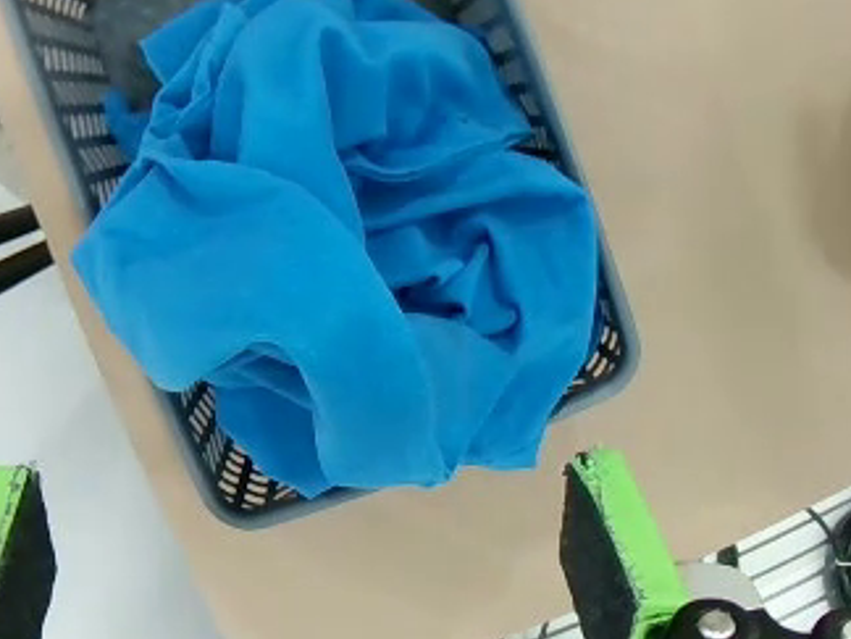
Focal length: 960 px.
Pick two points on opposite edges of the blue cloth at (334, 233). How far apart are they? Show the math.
Physical size ≈ 22.3 cm
Edges: (144, 124), (575, 372)
Size in the image = √((575 − 144)² + (372 − 124)²) = 497 px
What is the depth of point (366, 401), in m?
0.301
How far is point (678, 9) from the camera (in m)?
0.544
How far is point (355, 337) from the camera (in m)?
0.298
